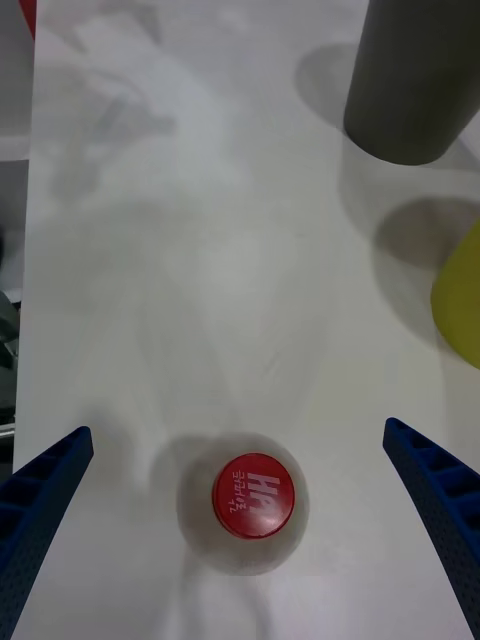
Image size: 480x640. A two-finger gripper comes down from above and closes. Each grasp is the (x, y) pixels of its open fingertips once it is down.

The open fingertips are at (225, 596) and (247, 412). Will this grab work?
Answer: Yes

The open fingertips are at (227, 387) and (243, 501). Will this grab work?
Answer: No

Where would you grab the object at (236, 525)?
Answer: [[229, 439], [266, 561]]

